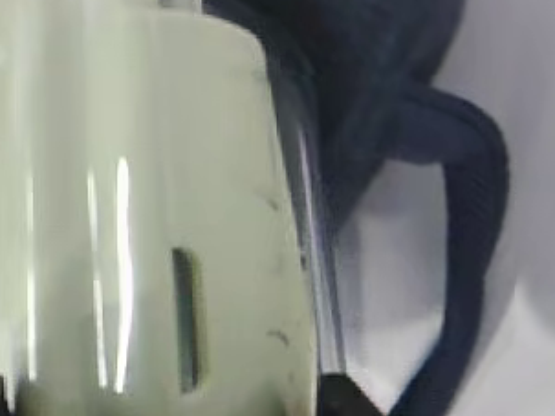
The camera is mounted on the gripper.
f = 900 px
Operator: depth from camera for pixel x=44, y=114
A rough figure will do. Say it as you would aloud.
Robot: eleven centimetres
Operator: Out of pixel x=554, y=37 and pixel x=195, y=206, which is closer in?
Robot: pixel x=195, y=206
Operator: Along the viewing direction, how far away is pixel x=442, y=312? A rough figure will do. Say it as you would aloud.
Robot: twenty-seven centimetres
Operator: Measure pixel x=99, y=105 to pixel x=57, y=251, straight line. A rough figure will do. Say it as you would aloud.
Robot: two centimetres
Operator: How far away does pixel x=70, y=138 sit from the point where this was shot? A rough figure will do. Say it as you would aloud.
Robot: eleven centimetres
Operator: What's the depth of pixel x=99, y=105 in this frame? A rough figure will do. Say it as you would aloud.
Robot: eleven centimetres
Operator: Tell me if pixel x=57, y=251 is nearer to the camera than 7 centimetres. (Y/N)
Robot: N
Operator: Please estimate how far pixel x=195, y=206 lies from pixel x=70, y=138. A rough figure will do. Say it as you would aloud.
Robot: two centimetres
